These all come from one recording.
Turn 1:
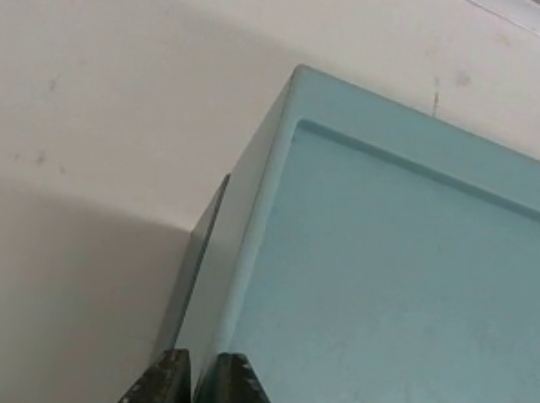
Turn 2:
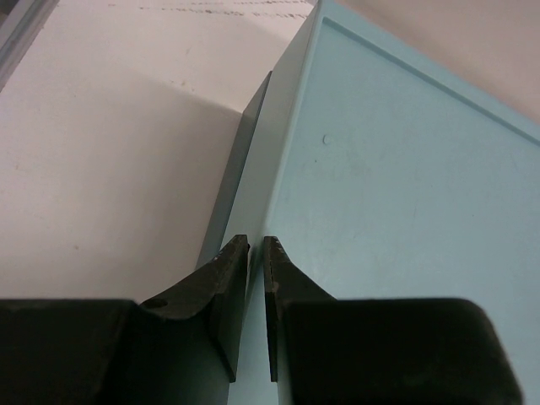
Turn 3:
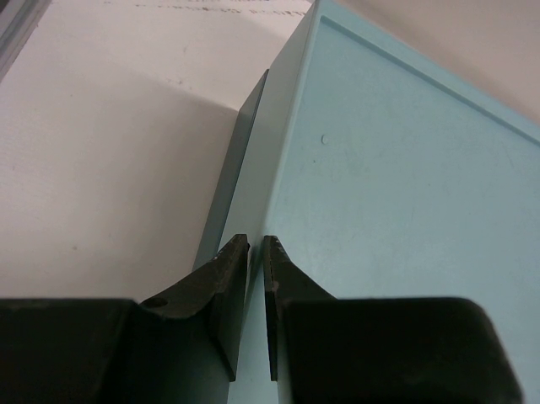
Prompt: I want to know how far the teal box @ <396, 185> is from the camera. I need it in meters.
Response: roughly 0.191 m

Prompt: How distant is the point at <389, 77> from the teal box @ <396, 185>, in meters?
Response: roughly 0.066 m

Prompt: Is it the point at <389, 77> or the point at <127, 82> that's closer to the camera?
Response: the point at <389, 77>

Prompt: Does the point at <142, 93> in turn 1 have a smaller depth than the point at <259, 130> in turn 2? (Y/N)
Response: N

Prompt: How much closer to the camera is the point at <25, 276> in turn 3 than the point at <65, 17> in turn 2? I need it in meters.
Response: 0.042 m

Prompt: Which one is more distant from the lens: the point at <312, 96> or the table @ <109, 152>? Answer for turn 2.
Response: the table @ <109, 152>

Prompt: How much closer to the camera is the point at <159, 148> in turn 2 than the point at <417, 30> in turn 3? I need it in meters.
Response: 0.140 m

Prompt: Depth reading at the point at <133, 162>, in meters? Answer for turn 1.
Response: roughly 0.331 m

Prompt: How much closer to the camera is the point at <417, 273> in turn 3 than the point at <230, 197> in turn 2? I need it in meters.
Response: 0.097 m

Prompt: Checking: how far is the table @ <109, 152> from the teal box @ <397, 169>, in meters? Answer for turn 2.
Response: roughly 0.239 m

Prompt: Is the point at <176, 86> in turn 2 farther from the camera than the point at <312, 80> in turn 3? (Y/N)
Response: Y

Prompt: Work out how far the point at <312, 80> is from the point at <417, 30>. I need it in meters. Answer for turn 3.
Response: roughly 0.360 m

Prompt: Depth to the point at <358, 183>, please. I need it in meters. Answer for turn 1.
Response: roughly 0.182 m

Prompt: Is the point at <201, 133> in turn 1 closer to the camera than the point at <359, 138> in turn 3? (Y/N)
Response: N

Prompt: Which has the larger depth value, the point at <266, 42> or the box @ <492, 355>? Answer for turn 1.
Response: the point at <266, 42>

